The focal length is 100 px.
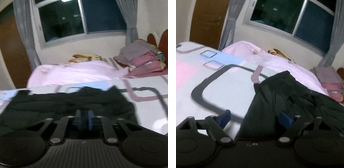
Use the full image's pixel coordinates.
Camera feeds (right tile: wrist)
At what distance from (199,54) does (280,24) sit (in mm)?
1528

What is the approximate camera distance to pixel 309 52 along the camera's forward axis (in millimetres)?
1575

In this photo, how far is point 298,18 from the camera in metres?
1.345

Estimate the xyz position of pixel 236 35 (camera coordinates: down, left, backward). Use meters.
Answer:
(-0.854, 0.402, -1.571)

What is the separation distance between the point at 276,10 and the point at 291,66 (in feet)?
4.270

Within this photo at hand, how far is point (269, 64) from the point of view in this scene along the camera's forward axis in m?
0.660

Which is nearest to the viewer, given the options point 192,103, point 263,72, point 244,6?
point 192,103

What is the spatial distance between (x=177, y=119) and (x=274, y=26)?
1764 mm

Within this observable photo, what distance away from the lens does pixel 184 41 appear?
1.513m

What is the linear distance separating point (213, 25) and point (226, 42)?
0.478 m

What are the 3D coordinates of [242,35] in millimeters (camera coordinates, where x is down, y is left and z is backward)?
(-850, 307, -1565)

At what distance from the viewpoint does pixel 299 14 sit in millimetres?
1300

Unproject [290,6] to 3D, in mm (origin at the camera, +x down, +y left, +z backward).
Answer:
(-1323, -538, -1252)

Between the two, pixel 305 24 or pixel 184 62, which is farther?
pixel 305 24

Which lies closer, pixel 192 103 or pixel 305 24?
pixel 192 103

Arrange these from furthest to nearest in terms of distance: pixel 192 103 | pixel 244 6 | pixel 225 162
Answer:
pixel 244 6 → pixel 192 103 → pixel 225 162

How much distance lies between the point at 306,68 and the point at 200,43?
7.000 ft

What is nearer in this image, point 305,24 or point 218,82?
point 218,82

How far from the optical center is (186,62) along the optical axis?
313 mm

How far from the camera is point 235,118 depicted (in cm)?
22.6

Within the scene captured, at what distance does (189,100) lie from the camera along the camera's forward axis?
20.9 centimetres

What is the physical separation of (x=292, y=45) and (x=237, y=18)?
41.20 inches

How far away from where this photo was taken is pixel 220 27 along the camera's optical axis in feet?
4.787
